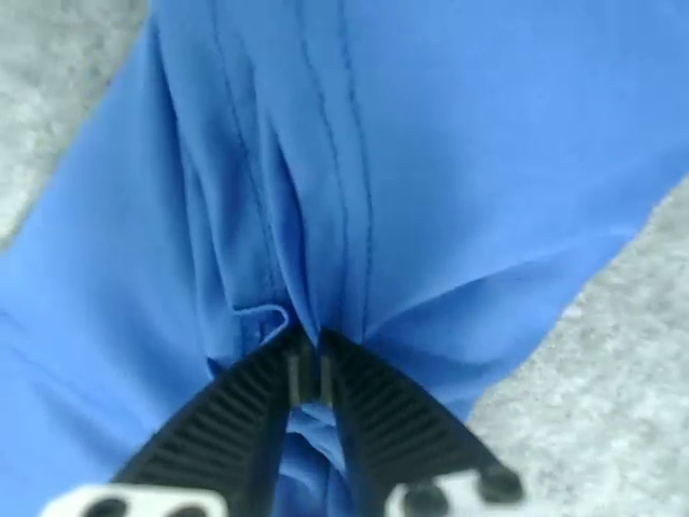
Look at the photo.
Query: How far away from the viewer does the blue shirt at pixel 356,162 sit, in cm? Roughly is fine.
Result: ~11 centimetres
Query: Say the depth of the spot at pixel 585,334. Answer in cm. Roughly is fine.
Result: ~14 centimetres
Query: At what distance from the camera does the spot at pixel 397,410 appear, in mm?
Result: ~97 millimetres
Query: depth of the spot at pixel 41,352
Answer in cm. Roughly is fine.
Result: ~12 centimetres
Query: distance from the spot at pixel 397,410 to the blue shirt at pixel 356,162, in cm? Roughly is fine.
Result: ~5 centimetres
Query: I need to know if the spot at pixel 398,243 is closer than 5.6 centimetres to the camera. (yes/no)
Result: No
